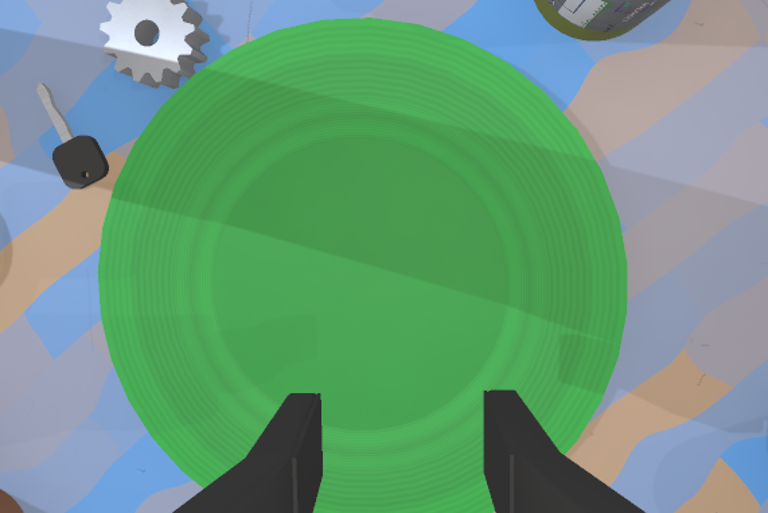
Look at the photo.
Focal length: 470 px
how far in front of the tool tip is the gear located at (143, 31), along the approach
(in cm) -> 12.9 cm
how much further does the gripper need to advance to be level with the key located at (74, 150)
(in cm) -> 13.8 cm
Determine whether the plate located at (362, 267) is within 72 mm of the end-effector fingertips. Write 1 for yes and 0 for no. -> 0
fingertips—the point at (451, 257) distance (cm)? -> 13.0 cm
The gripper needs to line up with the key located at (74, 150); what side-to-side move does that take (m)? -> 0.175 m left
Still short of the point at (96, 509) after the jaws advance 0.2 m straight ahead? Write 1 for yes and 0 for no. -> 0
